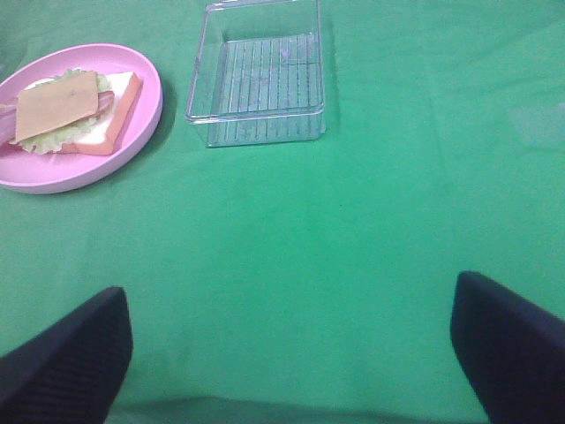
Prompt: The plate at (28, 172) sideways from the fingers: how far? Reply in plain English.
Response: The sideways correction needed to align the end effector with the plate is 24.7 centimetres left.

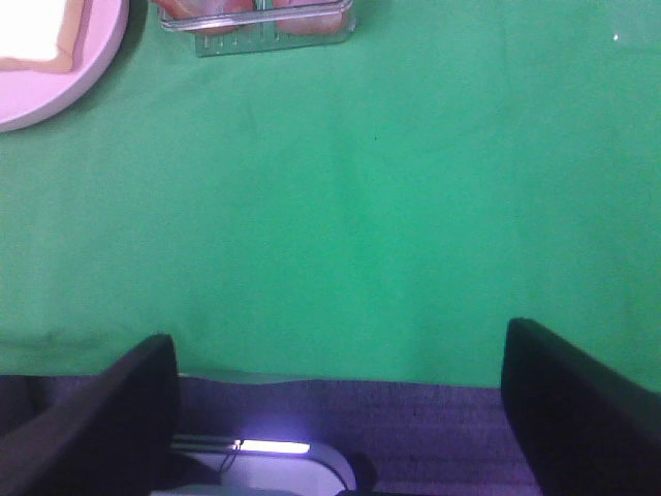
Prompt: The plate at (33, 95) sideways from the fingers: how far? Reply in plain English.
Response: The sideways correction needed to align the end effector with the plate is 21.6 centimetres left.

